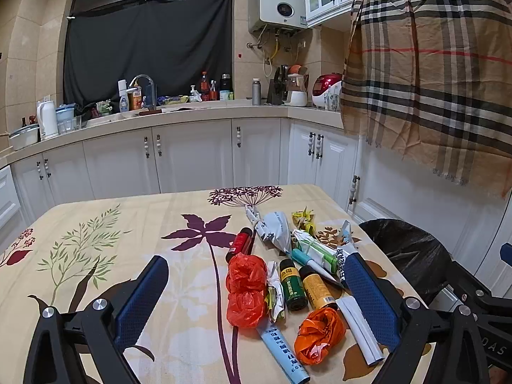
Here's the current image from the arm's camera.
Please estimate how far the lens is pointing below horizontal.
24 degrees
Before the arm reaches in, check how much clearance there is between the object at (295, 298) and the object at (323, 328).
1.0 inches
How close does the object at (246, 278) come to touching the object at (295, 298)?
0.8 inches
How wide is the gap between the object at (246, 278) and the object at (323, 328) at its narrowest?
1.5 inches
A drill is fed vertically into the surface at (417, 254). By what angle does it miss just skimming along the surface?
41 degrees
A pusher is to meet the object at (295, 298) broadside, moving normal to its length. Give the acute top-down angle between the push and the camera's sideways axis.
6 degrees
